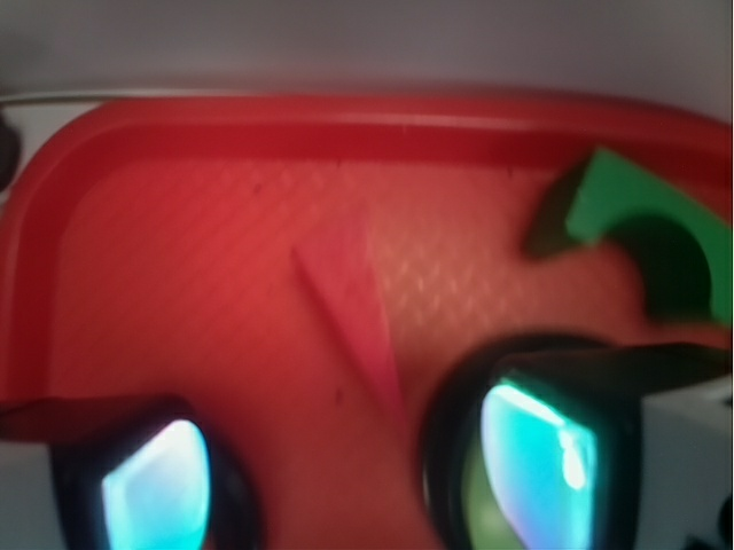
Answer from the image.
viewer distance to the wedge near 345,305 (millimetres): 139
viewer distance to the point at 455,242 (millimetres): 140
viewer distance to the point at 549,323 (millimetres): 135
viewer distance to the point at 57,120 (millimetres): 150
